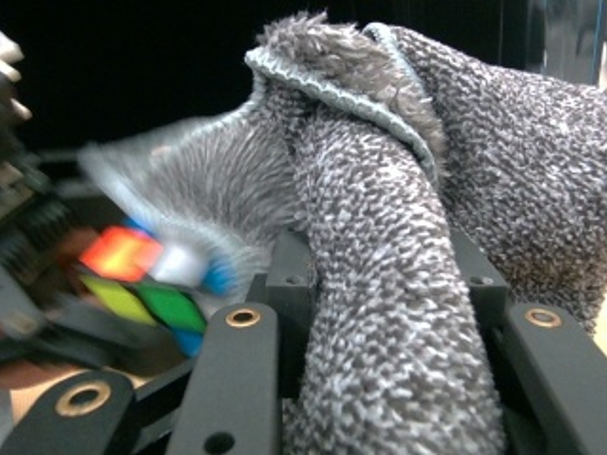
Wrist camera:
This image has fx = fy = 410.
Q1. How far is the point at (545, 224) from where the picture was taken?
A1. 95 mm

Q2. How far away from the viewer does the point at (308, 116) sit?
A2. 98 mm

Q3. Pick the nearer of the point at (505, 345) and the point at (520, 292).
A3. The point at (505, 345)

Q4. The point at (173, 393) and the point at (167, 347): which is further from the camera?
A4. The point at (167, 347)

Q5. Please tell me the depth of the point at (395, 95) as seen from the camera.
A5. 90 mm

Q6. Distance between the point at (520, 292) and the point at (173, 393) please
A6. 90 mm

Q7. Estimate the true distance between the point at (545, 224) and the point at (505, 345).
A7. 42 mm

